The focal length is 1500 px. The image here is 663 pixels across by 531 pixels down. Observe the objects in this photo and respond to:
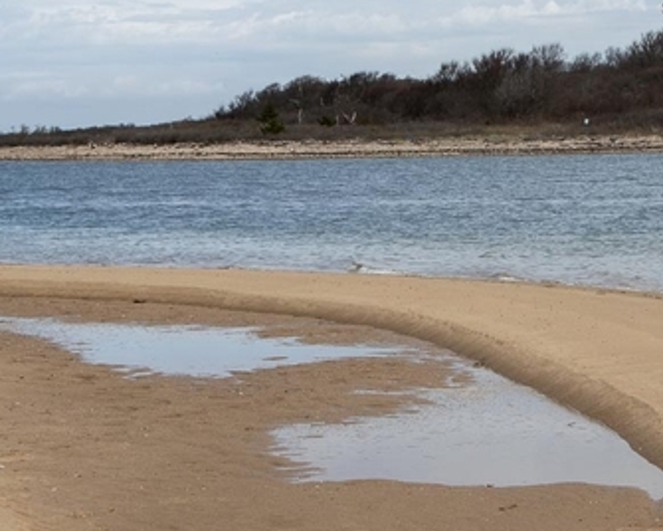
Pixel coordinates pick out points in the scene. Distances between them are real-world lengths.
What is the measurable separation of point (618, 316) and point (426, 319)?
2399 millimetres

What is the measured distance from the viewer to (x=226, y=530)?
351 inches

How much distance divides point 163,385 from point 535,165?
6307 cm

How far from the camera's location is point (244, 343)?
58.6 ft

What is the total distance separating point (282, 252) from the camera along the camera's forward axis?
3256 cm

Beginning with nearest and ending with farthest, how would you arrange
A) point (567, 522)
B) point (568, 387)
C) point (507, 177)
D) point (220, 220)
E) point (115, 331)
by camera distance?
point (567, 522)
point (568, 387)
point (115, 331)
point (220, 220)
point (507, 177)

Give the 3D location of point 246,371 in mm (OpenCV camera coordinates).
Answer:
(-882, 1098, 15484)

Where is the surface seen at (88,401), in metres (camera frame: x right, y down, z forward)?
(-2.21, 1.23, 13.55)

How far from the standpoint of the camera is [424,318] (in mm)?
18729

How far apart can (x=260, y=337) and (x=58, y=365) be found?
316 cm

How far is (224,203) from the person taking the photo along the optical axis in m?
53.6

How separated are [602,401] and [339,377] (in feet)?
10.2

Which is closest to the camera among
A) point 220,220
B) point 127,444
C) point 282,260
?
point 127,444

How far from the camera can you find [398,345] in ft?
57.1

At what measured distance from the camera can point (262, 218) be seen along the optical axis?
44191 mm

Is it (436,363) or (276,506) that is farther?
(436,363)

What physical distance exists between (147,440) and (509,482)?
297 centimetres

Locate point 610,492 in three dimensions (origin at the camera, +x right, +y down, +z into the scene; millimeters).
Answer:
(1849, 1500, 9839)

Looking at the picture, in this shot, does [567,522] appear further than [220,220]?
No

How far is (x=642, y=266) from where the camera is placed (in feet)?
87.3

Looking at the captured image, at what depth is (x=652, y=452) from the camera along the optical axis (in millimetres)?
11012

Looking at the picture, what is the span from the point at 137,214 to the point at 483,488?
127 feet
